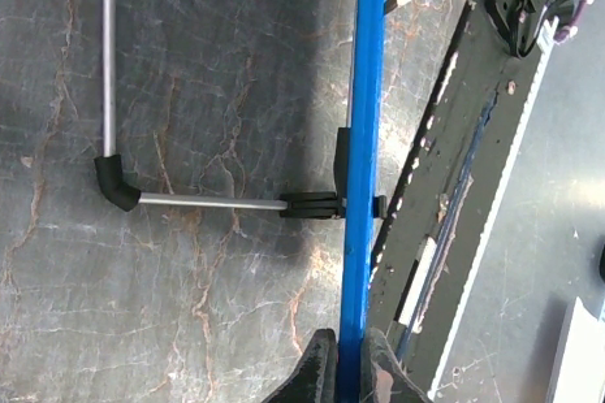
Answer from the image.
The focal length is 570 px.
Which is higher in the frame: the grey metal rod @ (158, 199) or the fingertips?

the grey metal rod @ (158, 199)

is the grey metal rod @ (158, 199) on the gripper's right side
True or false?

false

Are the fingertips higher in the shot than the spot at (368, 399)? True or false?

true

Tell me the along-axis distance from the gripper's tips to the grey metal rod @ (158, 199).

around 11.1 cm

